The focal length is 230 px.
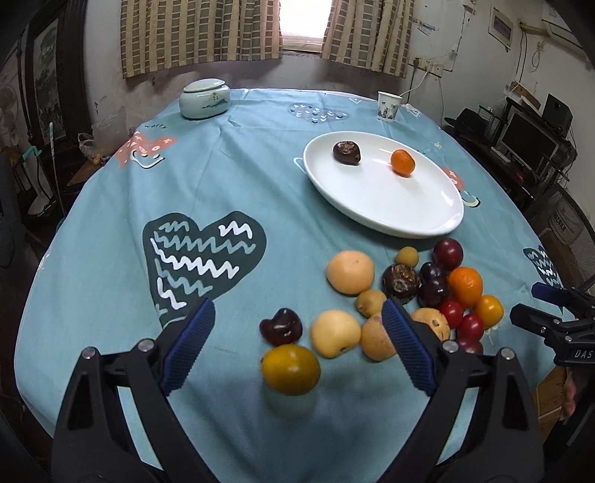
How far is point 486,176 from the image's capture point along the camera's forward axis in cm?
40.7

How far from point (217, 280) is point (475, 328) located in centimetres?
25.7

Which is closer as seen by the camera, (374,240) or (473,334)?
(473,334)

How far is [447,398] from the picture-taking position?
0.041 metres

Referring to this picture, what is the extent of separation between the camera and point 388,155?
38.1 cm

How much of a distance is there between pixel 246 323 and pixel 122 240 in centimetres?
18.0

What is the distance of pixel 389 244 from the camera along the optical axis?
25.4 centimetres

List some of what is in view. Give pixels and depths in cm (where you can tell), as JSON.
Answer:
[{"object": "small orange", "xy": [402, 162], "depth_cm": 33.4}, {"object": "counter", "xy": [223, 178], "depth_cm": 30.9}, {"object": "yellow fruit", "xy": [291, 369], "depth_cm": 13.2}, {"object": "brown fruit", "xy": [347, 151], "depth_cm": 33.8}, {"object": "dark heart-shaped fruit", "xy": [281, 326], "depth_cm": 16.2}, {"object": "plate", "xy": [387, 219]}]

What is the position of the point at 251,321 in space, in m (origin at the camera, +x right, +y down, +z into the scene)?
(-0.039, 0.072, 0.181)

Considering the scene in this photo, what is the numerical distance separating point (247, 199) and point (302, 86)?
1080 millimetres

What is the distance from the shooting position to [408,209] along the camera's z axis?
0.295m

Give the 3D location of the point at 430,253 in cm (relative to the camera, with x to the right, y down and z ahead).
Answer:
(16.6, 2.2, 25.0)

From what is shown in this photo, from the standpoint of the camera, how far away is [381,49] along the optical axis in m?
0.746

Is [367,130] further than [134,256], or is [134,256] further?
[367,130]

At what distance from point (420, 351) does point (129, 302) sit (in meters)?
0.236

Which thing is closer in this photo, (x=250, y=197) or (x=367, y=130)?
(x=250, y=197)

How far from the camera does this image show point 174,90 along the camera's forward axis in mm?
947

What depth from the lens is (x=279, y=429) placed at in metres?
0.120
